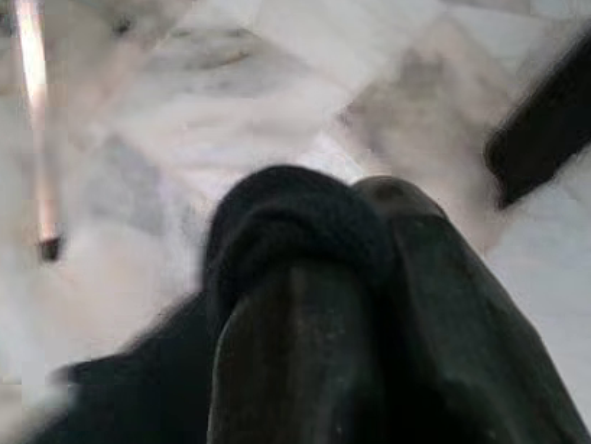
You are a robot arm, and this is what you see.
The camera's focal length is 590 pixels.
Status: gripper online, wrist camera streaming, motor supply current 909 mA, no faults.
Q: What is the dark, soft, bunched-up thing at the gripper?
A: A piece of dark fabric.
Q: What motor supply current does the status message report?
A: The motor supply current is 909 mA.
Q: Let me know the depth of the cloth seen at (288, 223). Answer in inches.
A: Roughly 2.6 in from the viewpoint.
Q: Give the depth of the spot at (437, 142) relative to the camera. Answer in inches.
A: The camera is 36.4 in from the spot at (437, 142).
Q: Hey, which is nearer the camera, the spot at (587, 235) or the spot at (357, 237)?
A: Closer: the spot at (357, 237)
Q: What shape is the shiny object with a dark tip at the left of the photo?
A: It is long, thin and straight, like a rod.
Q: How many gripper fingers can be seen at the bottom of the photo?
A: Two gripper fingers can be seen.
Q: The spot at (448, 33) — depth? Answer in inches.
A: Roughly 41.1 in.
